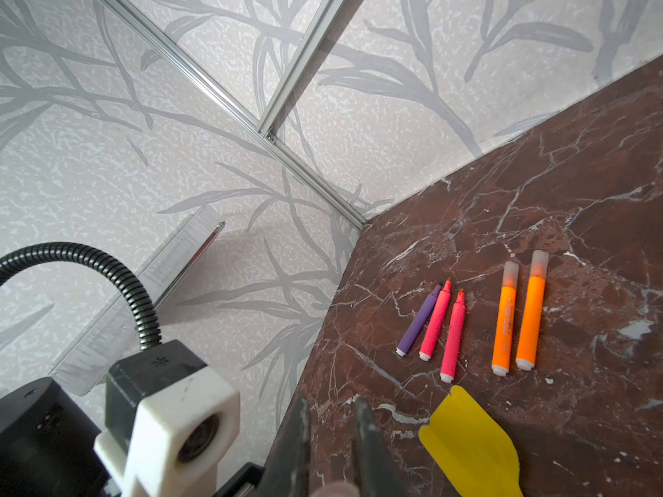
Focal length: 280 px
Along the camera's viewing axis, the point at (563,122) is 0.444m out.
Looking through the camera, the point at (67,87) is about 0.582m away.
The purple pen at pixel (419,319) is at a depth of 0.426m.
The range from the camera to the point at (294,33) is 0.577m.
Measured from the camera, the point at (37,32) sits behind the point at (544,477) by 0.348m.
